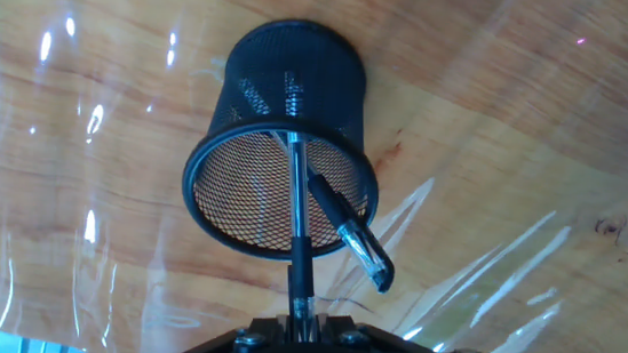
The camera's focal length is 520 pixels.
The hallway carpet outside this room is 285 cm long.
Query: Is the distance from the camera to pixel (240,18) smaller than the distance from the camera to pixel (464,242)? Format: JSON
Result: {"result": true}
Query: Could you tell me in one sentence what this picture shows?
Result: A robot gripper is at a pen in front of a black mesh cup, with another pen leaning out of the cup, on a shiny wood-grain surface.
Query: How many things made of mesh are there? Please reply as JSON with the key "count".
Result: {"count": 1}
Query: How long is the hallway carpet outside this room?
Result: 285 cm
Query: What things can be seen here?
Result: Mesh cup, pens, gripper, wood-grain surface
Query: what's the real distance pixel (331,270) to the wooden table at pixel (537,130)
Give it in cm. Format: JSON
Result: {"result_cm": 19.3}
